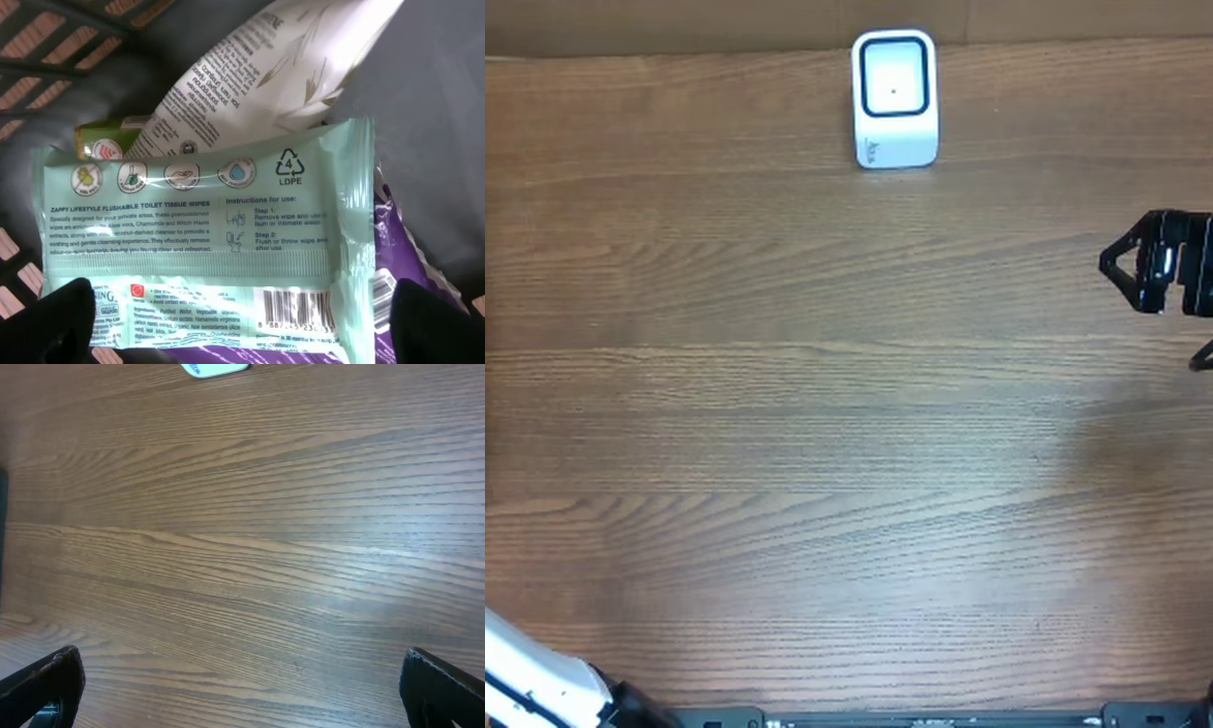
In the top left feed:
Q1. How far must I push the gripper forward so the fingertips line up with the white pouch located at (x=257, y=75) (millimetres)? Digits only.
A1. 57

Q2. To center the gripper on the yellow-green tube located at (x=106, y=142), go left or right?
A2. left

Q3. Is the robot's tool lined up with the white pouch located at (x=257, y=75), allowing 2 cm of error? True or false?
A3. false

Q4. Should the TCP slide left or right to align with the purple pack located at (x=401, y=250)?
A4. right

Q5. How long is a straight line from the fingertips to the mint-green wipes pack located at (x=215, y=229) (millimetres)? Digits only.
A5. 26

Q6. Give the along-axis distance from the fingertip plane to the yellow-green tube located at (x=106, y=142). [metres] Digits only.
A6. 0.089

